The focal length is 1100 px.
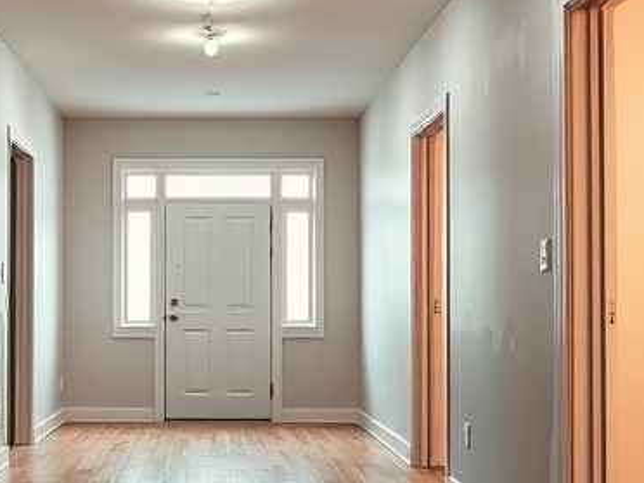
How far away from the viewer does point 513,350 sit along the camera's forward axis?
4.28m

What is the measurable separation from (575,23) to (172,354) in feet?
18.8

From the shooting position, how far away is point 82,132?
29.0ft

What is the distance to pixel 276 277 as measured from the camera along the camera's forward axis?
353 inches

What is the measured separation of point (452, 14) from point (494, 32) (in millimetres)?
838

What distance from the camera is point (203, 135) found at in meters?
8.95

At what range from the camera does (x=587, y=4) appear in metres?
3.70

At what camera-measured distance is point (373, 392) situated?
8146mm

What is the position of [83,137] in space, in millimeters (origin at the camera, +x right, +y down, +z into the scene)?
(-1929, -843, 8827)

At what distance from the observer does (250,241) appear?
899 centimetres

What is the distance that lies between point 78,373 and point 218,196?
1834 millimetres

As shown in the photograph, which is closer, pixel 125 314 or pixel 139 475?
pixel 139 475

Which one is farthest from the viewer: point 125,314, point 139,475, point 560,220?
point 125,314

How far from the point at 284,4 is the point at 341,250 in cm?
352

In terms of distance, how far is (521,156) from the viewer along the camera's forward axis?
166 inches

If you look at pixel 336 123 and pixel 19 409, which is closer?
pixel 19 409

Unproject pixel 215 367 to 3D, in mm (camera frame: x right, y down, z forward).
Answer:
(-864, 1025, 8859)

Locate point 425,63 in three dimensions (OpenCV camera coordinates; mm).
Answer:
(557, -978, 6204)

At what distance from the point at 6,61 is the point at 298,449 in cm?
305

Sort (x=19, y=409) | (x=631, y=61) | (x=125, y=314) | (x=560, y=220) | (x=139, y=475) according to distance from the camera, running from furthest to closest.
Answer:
(x=125, y=314), (x=19, y=409), (x=139, y=475), (x=631, y=61), (x=560, y=220)

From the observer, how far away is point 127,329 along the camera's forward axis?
8.76 metres

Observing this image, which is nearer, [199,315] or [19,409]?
[19,409]

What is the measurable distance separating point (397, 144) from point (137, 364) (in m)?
3.01
